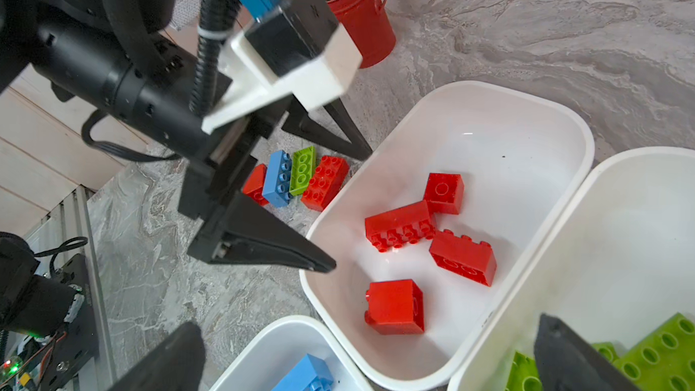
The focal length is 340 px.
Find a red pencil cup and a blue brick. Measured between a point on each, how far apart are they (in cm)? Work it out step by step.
Red pencil cup: at (359, 8), depth ≈ 47.5 cm
Blue brick: at (278, 195), depth ≈ 41.8 cm
Offset in the image plane ≈ 25.7 cm
Depth offset = 47.5 - 41.8 = 5.7 cm
Total distance = √(offset in the image plane² + depth offset²) = √(25.7² + 5.7²) = 26.3 cm
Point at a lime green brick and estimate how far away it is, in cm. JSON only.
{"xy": [675, 363], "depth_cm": 20.3}
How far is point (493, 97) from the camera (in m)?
0.33
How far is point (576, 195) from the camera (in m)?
0.24
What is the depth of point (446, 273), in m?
0.30
